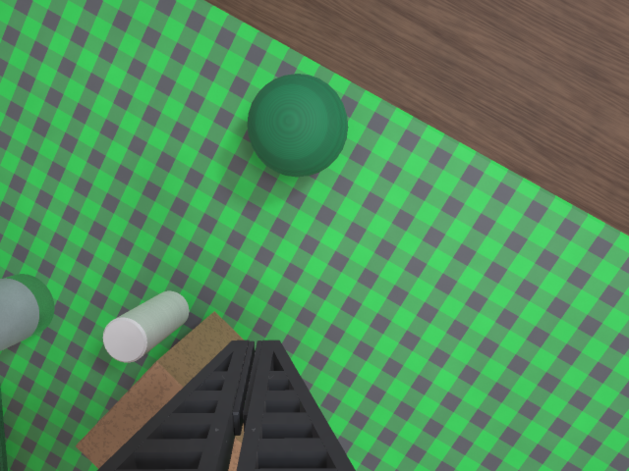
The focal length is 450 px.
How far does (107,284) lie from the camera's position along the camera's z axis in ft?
1.036

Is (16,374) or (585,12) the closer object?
(16,374)

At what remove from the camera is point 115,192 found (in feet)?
1.005

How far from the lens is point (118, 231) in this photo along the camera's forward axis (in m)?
0.310

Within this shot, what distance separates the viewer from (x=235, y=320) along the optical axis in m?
0.307

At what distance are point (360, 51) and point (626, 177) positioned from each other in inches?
22.33

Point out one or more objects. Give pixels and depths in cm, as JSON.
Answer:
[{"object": "ball", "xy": [297, 125], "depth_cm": 22.9}, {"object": "cylinder", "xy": [144, 326], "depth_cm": 25.4}]

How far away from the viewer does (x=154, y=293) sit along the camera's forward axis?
1.025 ft

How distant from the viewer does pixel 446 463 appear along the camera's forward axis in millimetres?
302

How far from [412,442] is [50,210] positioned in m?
0.292

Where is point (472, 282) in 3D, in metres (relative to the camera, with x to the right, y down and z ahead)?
(0.099, 0.029, 0.284)

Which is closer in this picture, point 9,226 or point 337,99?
point 337,99

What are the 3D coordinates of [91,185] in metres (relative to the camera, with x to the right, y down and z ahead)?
(-0.151, -0.034, 0.308)

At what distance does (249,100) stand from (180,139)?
5.2cm

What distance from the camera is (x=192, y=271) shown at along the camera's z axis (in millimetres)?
307

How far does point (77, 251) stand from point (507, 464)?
323 millimetres

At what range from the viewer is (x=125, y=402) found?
0.752 ft

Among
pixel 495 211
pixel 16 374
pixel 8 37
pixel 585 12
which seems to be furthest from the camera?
pixel 585 12
